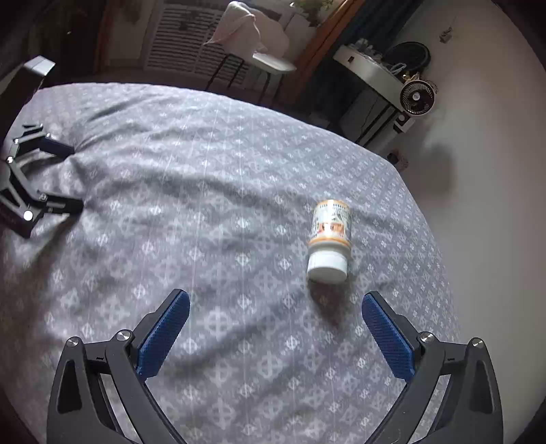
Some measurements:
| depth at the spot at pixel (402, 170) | 41.1 inches |
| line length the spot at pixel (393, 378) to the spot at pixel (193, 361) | 7.9 inches |
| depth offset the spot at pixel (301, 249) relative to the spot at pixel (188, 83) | -37.4 inches |
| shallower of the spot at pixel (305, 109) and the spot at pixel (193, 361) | the spot at pixel (193, 361) |
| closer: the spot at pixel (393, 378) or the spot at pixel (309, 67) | the spot at pixel (393, 378) |
